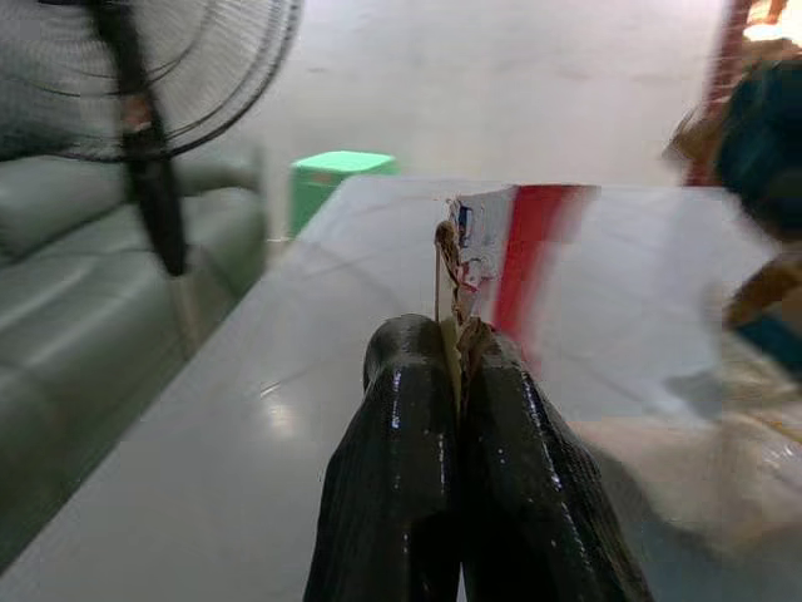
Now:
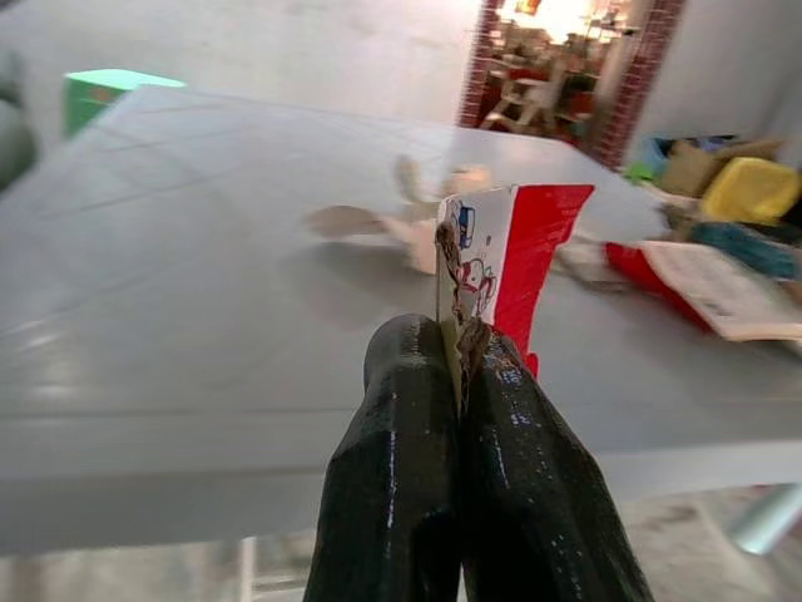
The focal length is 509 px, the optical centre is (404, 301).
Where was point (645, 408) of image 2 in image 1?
out of view
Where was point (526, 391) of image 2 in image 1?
on the gripper
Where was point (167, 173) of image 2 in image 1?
[378, 308]
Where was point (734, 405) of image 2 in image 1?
out of view
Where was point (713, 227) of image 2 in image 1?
out of view
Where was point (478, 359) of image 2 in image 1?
on the gripper
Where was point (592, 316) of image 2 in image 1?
out of view
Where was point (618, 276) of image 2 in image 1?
out of view
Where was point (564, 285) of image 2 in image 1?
out of view
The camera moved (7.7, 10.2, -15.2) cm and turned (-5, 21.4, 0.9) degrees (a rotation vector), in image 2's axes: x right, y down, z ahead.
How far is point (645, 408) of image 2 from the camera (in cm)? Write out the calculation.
In image 1: out of view, so can't triangulate
Depth ≈ 30.2 cm
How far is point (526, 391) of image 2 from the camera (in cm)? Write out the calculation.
In image 1: it moves with the camera, so can't triangulate
Depth ≈ 7.1 cm
